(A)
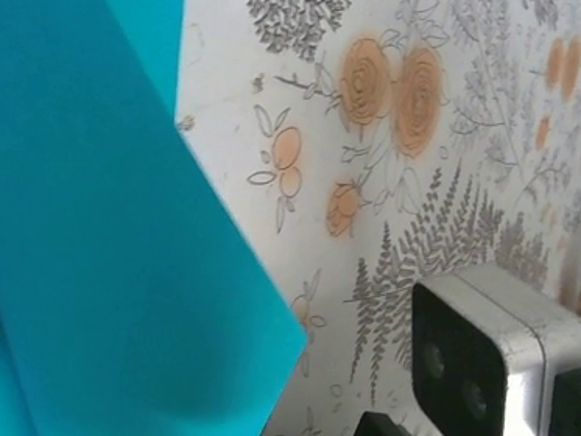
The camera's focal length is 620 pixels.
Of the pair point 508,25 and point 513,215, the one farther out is point 513,215.
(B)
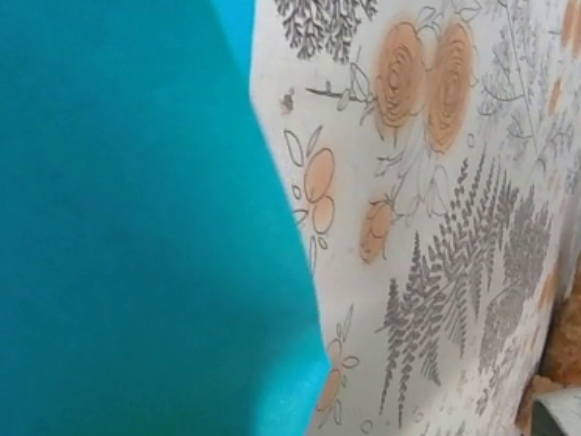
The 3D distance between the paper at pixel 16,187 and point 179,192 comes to 0.9 inches.
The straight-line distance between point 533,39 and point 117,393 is 10.0 inches.
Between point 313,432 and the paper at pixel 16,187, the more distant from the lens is point 313,432.
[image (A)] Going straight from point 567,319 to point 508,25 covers 7.5 inches.
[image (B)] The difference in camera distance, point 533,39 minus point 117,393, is 7.7 inches.
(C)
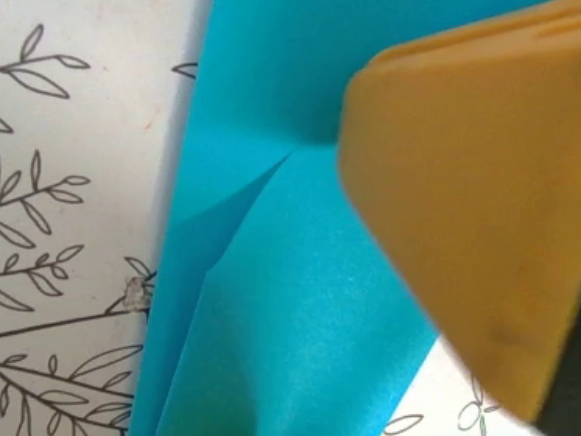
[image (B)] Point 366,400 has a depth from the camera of 7.5 inches.
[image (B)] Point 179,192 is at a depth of 3.2 inches.
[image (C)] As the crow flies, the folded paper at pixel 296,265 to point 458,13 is 1.8 inches.
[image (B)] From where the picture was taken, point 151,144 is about 3.0 inches away.
